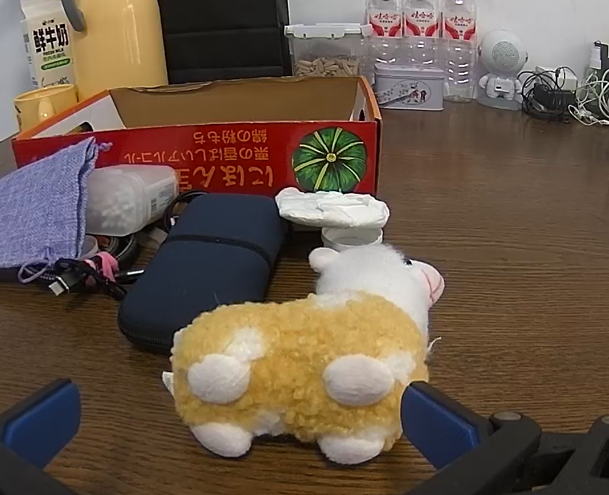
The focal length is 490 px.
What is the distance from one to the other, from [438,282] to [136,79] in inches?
21.97

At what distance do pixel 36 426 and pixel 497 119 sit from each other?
0.729 m

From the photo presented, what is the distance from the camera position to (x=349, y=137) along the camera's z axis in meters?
0.378

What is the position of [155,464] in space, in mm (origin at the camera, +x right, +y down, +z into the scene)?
(-60, 91, 185)

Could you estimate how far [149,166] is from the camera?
378 millimetres

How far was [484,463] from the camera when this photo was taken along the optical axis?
0.241 feet

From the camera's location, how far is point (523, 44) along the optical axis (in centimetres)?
77.5

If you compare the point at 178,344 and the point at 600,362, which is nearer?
the point at 178,344

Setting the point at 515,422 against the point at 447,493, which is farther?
the point at 515,422

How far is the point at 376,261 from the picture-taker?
0.760 ft

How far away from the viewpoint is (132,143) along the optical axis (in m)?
0.386

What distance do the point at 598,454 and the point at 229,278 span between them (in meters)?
0.211

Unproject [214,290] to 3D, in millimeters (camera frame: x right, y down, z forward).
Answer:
(-47, 22, 253)

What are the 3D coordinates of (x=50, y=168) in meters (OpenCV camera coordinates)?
(-0.182, -0.059, 0.321)

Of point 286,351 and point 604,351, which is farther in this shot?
point 604,351

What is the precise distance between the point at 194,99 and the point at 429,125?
31.4 cm

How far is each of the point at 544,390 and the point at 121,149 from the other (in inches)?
14.07

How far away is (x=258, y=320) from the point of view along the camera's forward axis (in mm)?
184

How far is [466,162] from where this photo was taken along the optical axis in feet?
1.672

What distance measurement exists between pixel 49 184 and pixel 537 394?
32.9 cm

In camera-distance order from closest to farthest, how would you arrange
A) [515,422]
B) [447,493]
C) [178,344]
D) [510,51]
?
[447,493]
[515,422]
[178,344]
[510,51]

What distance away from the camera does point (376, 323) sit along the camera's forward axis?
175mm

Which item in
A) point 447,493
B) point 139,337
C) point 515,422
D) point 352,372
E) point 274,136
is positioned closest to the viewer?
point 447,493
